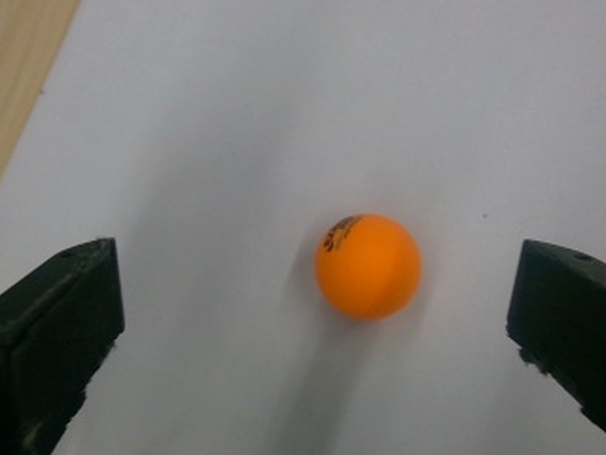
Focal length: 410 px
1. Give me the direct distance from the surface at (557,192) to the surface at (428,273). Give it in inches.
They're about 2.4 inches apart.
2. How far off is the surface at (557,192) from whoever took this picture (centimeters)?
About 17.5 centimeters from the camera.
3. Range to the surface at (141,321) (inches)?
Roughly 7.8 inches.
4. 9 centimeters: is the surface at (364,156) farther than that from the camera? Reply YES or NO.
YES.
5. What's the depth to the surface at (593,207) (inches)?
The camera is 6.8 inches from the surface at (593,207).
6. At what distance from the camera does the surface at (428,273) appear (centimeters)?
17.8 centimeters from the camera.
